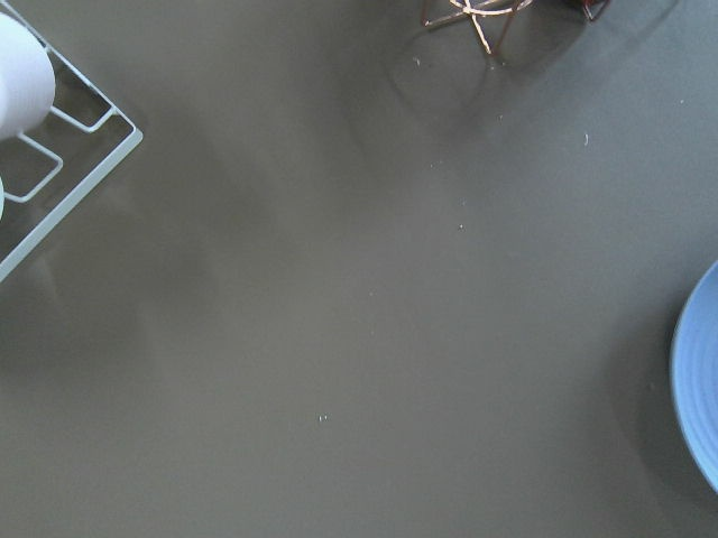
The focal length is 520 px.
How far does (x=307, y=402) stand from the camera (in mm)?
378

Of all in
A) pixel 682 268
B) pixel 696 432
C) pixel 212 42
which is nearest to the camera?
pixel 696 432

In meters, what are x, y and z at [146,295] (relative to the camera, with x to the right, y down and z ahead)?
(-0.160, 0.017, 0.391)

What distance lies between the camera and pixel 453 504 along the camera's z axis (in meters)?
0.37

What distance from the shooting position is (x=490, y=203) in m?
0.40

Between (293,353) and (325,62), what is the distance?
232mm

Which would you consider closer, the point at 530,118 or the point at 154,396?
the point at 154,396

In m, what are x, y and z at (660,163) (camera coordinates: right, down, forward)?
(0.233, -0.085, 0.404)

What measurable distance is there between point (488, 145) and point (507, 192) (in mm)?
40

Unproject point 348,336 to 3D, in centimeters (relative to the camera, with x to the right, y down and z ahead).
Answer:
(-0.8, 4.8, 38.5)

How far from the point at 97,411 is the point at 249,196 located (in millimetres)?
193

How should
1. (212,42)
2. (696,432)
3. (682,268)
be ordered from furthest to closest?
1. (212,42)
2. (682,268)
3. (696,432)

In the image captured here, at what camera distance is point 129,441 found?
37.5cm

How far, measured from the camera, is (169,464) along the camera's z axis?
14.66 inches

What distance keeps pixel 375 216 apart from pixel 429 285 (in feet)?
0.22

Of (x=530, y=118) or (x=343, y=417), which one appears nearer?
(x=343, y=417)

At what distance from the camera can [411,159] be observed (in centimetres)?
40.6

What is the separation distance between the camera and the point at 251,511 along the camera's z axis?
367 millimetres

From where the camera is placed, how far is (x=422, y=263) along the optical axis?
0.39 meters

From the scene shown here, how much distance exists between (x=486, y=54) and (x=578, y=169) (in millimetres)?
118

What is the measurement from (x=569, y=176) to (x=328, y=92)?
0.20 metres

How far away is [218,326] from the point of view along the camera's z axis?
1.270 feet

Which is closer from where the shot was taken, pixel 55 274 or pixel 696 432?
pixel 696 432
